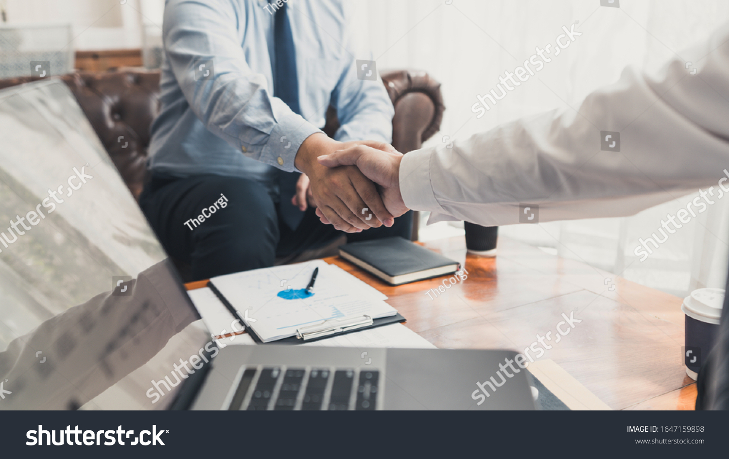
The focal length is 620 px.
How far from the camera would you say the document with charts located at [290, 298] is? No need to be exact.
0.75 m
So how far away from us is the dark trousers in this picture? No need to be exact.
1.05 m
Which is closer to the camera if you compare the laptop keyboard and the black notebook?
The laptop keyboard
